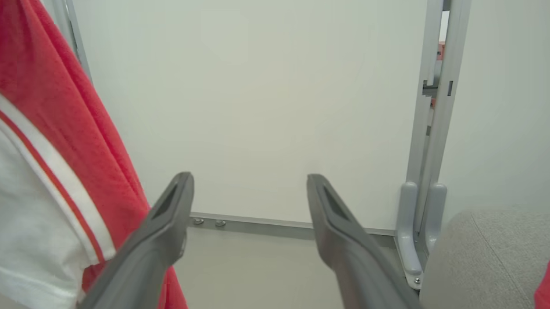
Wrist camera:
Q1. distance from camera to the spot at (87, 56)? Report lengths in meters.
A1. Roughly 0.826m from the viewpoint.

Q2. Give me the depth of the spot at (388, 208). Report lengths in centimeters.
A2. About 82.6cm.

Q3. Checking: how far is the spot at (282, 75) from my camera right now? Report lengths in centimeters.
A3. It's 75.1cm away.

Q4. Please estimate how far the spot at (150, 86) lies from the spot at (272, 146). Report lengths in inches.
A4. Around 16.2in.

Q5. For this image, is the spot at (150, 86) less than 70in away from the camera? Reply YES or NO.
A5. YES

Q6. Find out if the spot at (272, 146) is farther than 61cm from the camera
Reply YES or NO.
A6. YES

